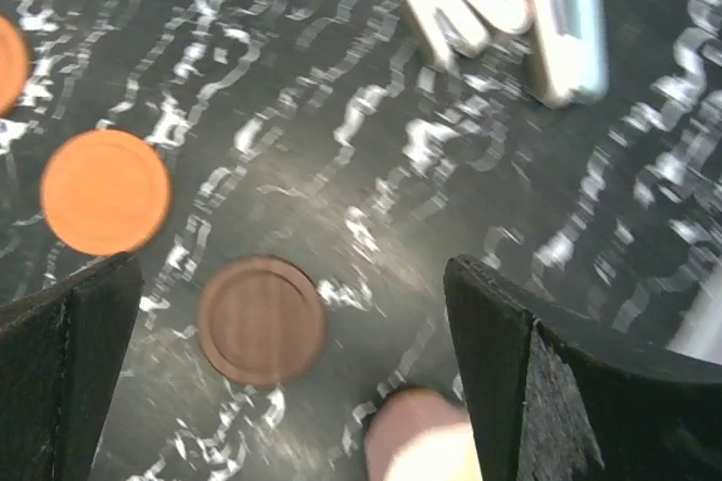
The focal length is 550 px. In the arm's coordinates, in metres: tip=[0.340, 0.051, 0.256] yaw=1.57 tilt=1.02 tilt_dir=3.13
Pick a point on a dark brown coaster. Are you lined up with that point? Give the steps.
Dark brown coaster: pixel (260, 322)
Spot straight below the gripper: (298, 276)
Gap right in the picture ≈ -0.026 m
Gap up in the picture ≈ -0.031 m
Picture right, in the arm's axes = (cos(yaw), sin(yaw)) = (cos(1.57), sin(1.57)) = (0.001, 1.000)
Picture up, in the arm's axes = (-sin(yaw), cos(yaw)) = (-1.000, 0.001)
Move = gap right × picture right + gap up × picture up = -0.026 × (0.001, 1.000) + (-0.031) × (-1.000, 0.001) = (0.031, -0.026) m
Goal = tip + move = (0.340, 0.051) + (0.031, -0.026) = (0.371, 0.025) m
Distance to move = √(0.031² + (-0.026)²) = 0.040 m
Lined up (within 0.02 m)? 0.040 ≥ 0.02, so no
